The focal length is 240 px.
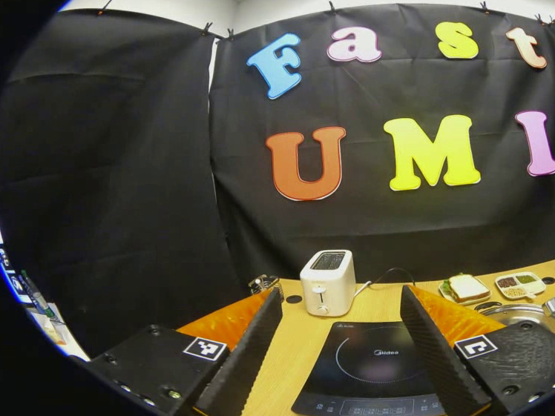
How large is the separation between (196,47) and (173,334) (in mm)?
1161

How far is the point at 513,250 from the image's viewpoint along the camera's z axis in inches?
21.61

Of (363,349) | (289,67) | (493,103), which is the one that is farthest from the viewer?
(289,67)

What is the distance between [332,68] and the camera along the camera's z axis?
73.5 centimetres

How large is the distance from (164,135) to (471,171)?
1124 mm

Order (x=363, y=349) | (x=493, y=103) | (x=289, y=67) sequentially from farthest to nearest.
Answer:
(x=289, y=67)
(x=493, y=103)
(x=363, y=349)

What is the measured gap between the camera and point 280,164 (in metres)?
0.874

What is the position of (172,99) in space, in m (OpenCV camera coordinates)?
(-0.445, -0.448, 0.777)

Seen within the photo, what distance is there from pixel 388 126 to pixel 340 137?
0.175 meters

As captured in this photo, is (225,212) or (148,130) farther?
(225,212)

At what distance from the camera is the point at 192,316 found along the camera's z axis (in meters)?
0.827

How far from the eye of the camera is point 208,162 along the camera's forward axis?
3.029 feet

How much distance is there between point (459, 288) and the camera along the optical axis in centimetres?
48.8

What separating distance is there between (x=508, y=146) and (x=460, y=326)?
89.6 centimetres

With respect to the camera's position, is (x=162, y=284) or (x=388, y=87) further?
(x=162, y=284)

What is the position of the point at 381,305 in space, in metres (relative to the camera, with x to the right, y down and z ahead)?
(0.281, 0.332, 0.593)

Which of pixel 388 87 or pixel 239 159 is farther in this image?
pixel 239 159

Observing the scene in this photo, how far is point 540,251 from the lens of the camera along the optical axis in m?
0.468

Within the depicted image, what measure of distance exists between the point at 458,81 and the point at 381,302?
0.925m

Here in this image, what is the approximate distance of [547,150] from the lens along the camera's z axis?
1.314 ft

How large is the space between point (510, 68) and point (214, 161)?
1.316 m

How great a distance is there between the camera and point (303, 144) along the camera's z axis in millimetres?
830

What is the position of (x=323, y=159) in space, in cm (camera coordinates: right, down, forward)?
(15.8, -19.7, 81.3)
